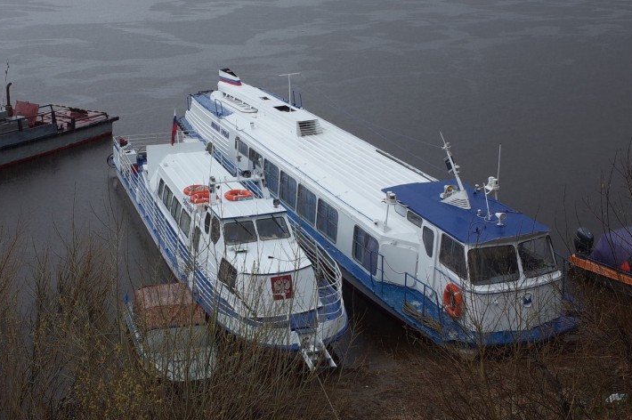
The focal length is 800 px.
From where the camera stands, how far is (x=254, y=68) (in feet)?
135

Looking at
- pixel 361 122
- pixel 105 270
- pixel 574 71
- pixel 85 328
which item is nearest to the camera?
pixel 85 328

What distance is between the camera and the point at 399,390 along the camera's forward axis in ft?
47.8

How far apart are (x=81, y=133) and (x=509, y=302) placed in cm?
2146

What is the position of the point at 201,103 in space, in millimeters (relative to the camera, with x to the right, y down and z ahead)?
(-3950, -3674, 27461)

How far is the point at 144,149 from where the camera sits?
30.1m

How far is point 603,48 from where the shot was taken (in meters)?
44.7

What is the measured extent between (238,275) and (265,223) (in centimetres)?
193

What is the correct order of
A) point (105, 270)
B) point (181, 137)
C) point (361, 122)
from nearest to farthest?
point (105, 270), point (181, 137), point (361, 122)

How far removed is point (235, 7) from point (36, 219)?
38210 mm

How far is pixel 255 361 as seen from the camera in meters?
10.1

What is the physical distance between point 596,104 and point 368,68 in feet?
38.6

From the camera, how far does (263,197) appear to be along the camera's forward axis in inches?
728

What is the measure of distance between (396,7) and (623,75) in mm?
22399

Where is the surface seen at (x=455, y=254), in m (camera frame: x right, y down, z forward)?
(2.71, 0.86, 15.48)

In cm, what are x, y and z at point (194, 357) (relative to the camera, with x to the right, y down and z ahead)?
(-143, 173, 939)

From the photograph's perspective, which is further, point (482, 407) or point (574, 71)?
point (574, 71)

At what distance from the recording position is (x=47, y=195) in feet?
86.7

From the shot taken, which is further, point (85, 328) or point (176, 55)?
point (176, 55)

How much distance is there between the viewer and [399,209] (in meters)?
17.6

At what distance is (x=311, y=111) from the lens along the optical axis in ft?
114

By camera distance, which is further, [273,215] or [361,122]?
[361,122]

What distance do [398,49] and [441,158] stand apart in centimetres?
1781
